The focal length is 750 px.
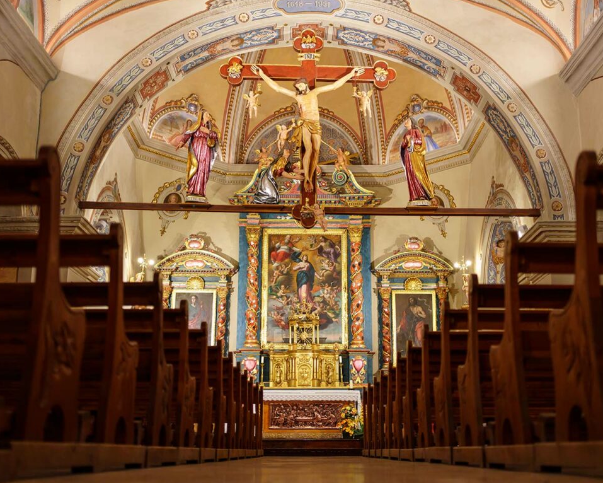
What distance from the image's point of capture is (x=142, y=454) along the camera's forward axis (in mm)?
3552

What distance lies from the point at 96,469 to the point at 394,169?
15.2 meters

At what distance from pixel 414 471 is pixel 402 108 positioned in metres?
15.3

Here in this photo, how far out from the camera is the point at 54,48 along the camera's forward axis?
10944mm

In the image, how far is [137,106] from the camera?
1175 cm

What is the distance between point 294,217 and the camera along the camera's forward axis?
11.4 meters

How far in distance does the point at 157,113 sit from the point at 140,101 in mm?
5333

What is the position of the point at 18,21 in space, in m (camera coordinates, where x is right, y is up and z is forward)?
(-3.51, 2.72, 9.28)

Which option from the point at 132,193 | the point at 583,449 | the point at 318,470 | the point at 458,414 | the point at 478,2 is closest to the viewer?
the point at 583,449

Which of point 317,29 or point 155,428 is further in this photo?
point 317,29

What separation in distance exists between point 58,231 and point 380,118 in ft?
52.1

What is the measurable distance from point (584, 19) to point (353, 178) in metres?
7.21

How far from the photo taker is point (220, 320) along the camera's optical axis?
16.3m

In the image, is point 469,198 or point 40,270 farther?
point 469,198

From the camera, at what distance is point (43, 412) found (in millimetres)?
2571

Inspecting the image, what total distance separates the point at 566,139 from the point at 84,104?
7054 millimetres

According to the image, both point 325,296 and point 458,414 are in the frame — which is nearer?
point 458,414

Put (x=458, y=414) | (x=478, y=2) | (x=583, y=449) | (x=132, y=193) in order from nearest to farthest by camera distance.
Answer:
(x=583, y=449) < (x=458, y=414) < (x=478, y=2) < (x=132, y=193)

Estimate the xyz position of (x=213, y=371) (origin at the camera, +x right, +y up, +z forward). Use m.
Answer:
(-0.84, -1.24, 7.17)

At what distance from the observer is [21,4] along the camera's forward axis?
33.3ft

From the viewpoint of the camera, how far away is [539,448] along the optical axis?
2.77 m

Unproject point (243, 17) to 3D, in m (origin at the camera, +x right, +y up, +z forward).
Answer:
(-0.91, 3.49, 11.67)

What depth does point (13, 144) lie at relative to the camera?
9.84 metres
